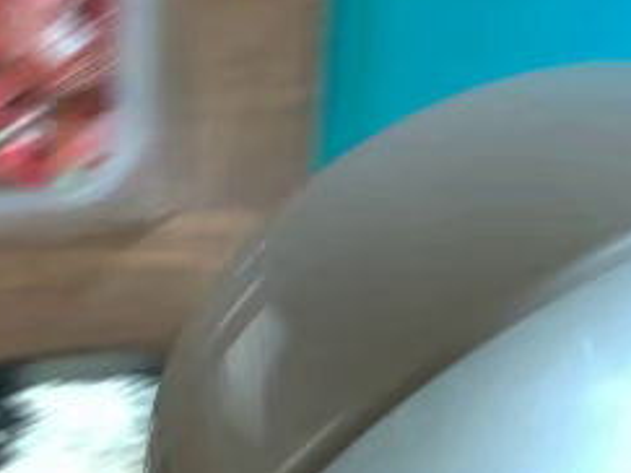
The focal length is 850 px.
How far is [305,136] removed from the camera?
1.008ft

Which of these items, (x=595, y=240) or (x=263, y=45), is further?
(x=263, y=45)

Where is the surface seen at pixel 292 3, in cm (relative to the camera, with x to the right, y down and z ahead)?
(-1.0, -8.5, 31.6)

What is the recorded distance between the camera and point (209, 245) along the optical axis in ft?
0.997

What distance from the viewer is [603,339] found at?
13.2 centimetres

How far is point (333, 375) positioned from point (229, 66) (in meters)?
0.260

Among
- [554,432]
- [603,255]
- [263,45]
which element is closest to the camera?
[603,255]

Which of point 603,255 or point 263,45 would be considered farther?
point 263,45

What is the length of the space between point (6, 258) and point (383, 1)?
0.168 m

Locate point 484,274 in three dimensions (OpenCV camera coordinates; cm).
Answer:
(1.2, 0.3, 6.5)

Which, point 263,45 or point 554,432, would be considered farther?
point 263,45

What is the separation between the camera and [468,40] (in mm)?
307

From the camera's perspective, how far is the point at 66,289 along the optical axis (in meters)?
0.305

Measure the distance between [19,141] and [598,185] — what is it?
10.01 inches

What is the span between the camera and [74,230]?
30.8 centimetres

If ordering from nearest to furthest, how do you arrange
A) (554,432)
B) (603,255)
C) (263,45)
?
(603,255) → (554,432) → (263,45)

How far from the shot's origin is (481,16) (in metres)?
0.308

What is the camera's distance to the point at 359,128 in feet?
0.991

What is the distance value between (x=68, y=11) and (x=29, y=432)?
152 millimetres

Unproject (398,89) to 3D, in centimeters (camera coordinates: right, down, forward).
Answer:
(2.7, -5.1, 30.6)

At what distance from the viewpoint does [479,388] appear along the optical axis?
132 mm

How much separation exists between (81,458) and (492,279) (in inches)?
10.23

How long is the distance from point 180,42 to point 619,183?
0.270 metres
